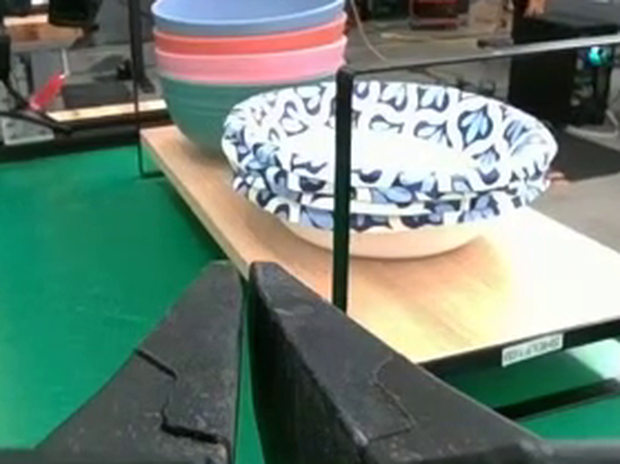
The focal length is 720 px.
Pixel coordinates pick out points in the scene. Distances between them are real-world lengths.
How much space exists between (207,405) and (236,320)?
20 millimetres

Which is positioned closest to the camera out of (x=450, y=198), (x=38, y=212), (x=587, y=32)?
(x=450, y=198)

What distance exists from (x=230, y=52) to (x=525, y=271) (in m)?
0.23

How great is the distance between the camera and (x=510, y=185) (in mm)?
369

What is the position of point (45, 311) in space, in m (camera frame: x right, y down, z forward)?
(-0.165, 0.050, 0.434)

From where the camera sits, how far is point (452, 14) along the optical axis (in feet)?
16.64

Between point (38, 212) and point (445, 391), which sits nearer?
point (445, 391)

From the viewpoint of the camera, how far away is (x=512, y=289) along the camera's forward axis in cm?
37.8

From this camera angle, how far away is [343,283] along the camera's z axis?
0.991 ft

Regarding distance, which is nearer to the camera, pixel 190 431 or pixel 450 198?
pixel 190 431

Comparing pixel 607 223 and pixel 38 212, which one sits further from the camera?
pixel 607 223

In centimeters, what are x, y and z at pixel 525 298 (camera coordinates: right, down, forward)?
(10.1, 3.1, 37.2)

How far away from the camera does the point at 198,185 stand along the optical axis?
52.3 centimetres

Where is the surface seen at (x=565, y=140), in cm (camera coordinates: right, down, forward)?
(106.8, -39.5, 328.6)

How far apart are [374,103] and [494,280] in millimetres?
162

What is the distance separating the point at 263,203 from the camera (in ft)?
1.27

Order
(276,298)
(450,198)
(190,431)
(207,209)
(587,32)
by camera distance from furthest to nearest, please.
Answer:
1. (587,32)
2. (207,209)
3. (450,198)
4. (276,298)
5. (190,431)

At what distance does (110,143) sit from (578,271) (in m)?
0.49

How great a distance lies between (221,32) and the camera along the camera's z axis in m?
0.48

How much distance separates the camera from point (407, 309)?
355mm

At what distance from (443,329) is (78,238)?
30.0cm

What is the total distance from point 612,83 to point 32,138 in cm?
359.2

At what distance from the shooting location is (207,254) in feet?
1.67
